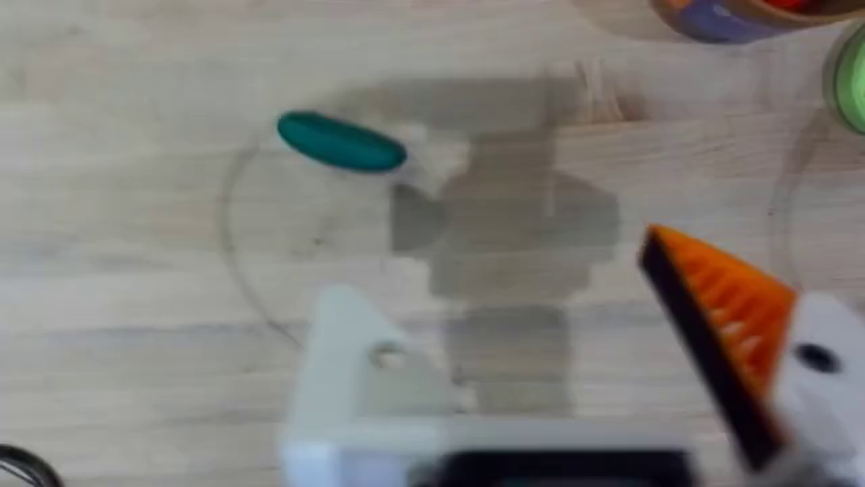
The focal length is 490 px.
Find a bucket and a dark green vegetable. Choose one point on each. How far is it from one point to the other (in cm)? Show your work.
Bucket: at (719, 20), depth ≈ 30.5 cm
Dark green vegetable: at (329, 140), depth ≈ 33.9 cm
Gap in the image plane ≈ 25.8 cm
Depth gap = 33.9 − 30.5 = 3.4 cm
Distance = √(gap in the image plane² + depth gap²) = √(25.8² + 3.4²) = 26.0 cm
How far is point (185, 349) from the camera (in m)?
0.392
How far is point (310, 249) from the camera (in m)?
0.383
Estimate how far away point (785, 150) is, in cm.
36.7
